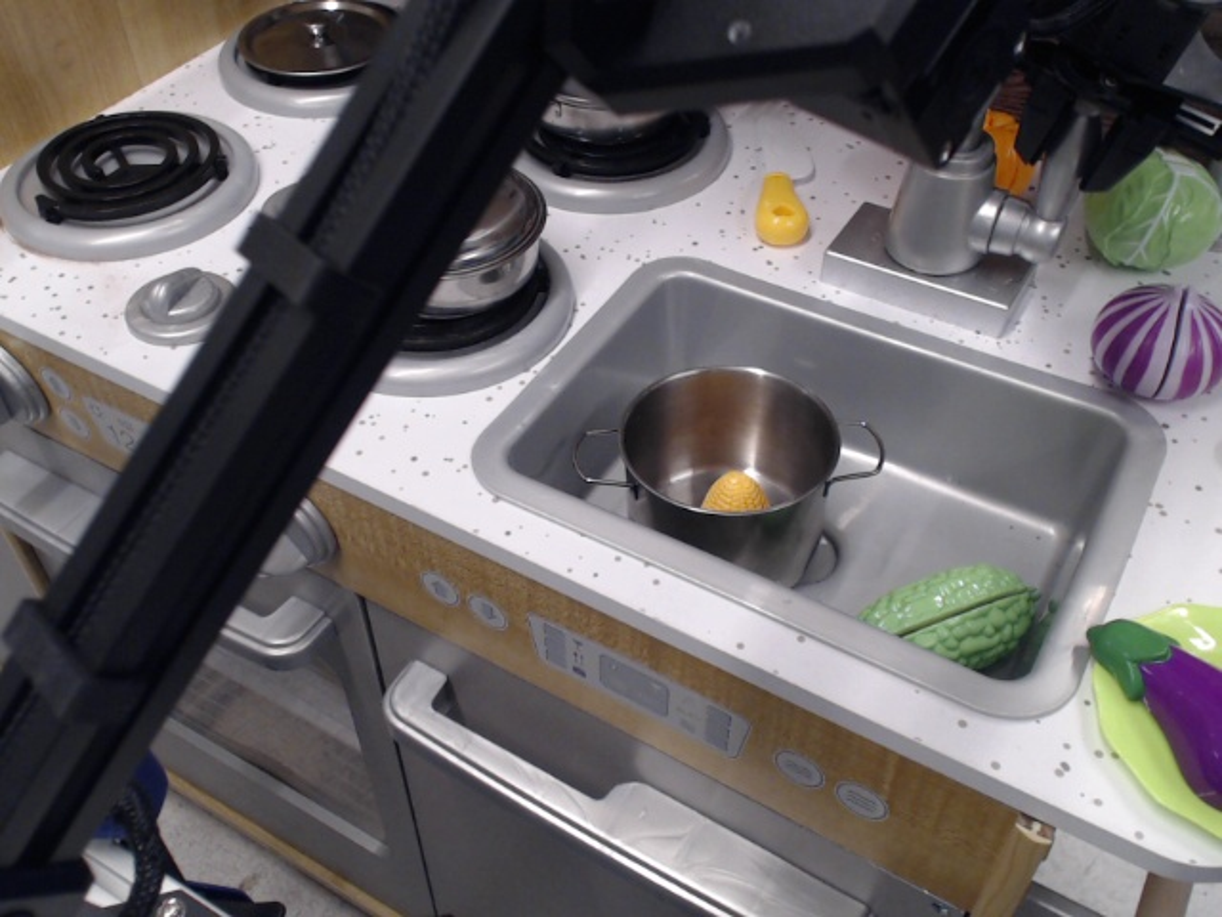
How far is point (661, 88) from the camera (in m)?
0.18
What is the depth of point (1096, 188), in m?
0.50
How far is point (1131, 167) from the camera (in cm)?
48.0
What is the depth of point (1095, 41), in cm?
45.7
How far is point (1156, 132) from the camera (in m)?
0.46
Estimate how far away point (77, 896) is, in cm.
19.8
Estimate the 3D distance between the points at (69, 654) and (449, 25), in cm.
11.4
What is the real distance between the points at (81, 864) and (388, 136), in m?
0.14
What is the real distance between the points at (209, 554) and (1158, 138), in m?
0.42
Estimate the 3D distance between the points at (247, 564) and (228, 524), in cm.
1.0
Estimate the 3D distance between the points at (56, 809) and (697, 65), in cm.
15.7
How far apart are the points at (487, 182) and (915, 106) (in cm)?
7.0
